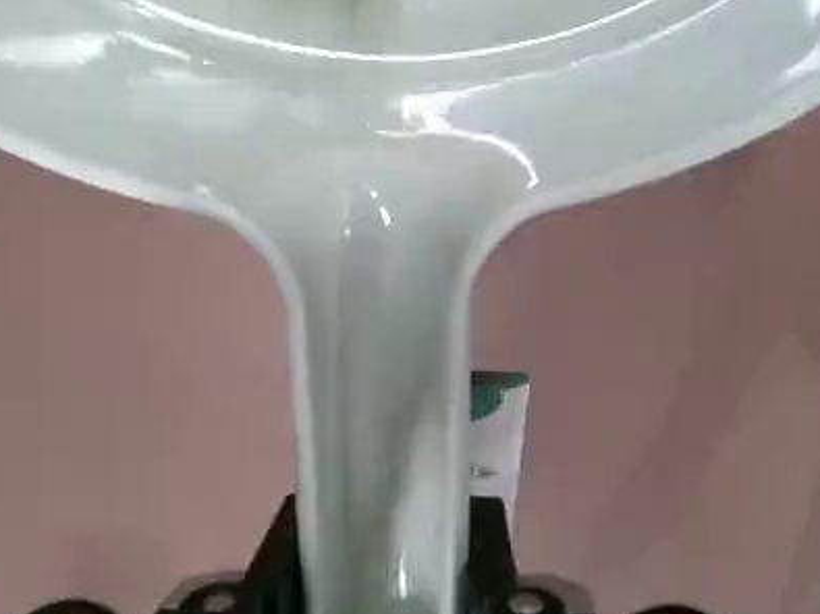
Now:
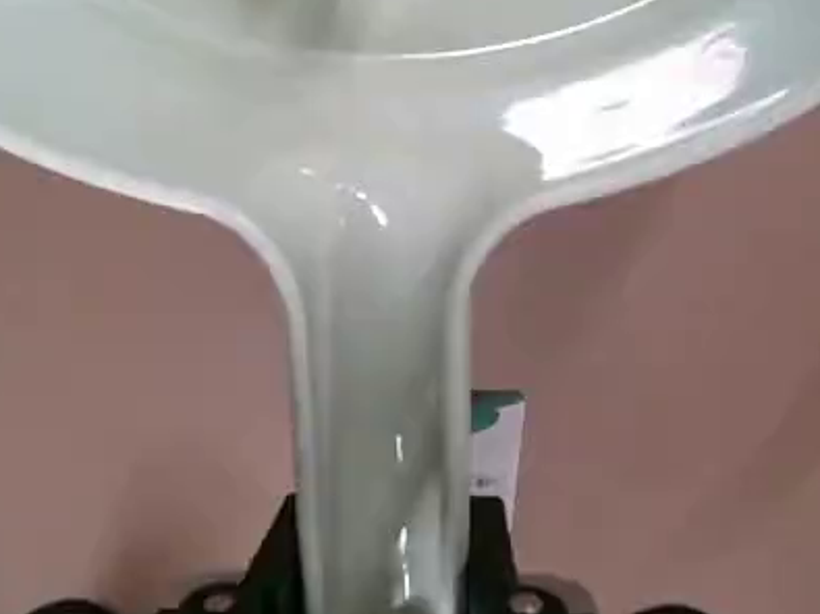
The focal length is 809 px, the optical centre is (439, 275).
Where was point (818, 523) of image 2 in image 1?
[738, 501]
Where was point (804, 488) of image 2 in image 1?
[713, 469]
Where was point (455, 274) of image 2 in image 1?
moved
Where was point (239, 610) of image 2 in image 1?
on the gripper
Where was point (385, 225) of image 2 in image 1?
moved
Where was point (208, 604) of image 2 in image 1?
on the gripper
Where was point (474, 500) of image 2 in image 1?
on the gripper
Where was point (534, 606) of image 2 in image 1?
on the gripper
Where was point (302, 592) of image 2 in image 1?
on the gripper
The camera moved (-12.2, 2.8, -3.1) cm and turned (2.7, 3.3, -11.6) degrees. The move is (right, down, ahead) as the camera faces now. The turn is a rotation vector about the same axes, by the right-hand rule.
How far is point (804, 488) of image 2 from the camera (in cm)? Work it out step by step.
Match in image 1: (713, 469)
Lens distortion: small
Corrected for the turn = (713, 469) rotated by (-2.7, -3.3, 11.6) degrees = (618, 553)
Disparity in x = 618 − 804 = -186 px
Pixels from centre = 618 − 439 = 179 px
Depth = (focal length × move right − pixels from centre × move ahead) ÷ disparity = (809 × (-12.2) − 179 × (-3.1)) ÷ (-186) = (-9869.8 − (-554.9)) ÷ (-186) = -9314.9 ÷ (-186) = 50.1 cm
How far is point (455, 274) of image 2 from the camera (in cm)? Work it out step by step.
Match in image 1: it moved, so can't triangulate
Estimated depth ≈ 13.6 cm
